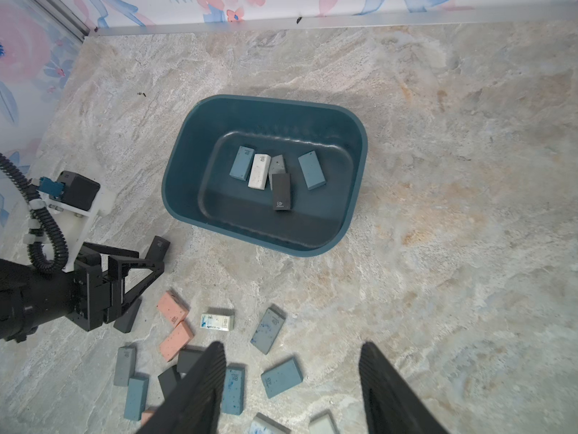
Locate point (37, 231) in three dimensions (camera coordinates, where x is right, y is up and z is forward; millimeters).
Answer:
(-239, -13, 237)

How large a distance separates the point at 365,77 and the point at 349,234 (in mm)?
213

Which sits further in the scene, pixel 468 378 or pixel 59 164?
pixel 59 164

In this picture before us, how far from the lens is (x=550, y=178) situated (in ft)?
0.845

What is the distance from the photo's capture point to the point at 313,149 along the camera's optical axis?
1.104 feet

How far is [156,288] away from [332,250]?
260mm

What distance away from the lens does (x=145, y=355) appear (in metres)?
0.342

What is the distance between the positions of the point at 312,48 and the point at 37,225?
1.313 ft

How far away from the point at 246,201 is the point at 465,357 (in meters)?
0.303

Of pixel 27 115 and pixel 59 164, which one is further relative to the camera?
pixel 27 115

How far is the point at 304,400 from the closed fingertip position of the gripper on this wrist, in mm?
231

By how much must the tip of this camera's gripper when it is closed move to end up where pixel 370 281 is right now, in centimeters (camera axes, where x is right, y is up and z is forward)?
(9.3, -2.0, 18.9)

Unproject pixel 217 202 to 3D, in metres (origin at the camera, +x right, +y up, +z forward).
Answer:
(-0.105, 0.020, 0.361)

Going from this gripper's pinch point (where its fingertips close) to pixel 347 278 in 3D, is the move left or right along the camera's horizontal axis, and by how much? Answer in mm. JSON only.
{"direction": "right", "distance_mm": 68}

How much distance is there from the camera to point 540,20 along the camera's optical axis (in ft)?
0.978

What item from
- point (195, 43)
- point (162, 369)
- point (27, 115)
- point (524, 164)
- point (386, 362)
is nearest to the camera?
point (386, 362)

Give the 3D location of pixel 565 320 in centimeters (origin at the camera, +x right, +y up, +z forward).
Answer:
(26.7, -9.3, 22.9)

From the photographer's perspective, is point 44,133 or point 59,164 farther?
point 44,133

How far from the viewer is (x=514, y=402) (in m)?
0.226

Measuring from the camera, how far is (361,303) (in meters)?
0.282

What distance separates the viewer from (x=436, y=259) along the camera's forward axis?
10.63 inches

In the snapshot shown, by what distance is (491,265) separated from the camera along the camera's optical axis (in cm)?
25.5

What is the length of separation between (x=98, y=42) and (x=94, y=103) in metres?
0.150

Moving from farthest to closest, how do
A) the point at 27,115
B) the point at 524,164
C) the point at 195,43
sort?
the point at 27,115
the point at 195,43
the point at 524,164

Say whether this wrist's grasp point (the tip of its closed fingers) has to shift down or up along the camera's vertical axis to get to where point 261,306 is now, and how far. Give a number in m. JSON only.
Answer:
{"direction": "down", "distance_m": 0.056}

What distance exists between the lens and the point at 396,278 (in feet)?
0.909

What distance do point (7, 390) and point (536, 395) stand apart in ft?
2.325
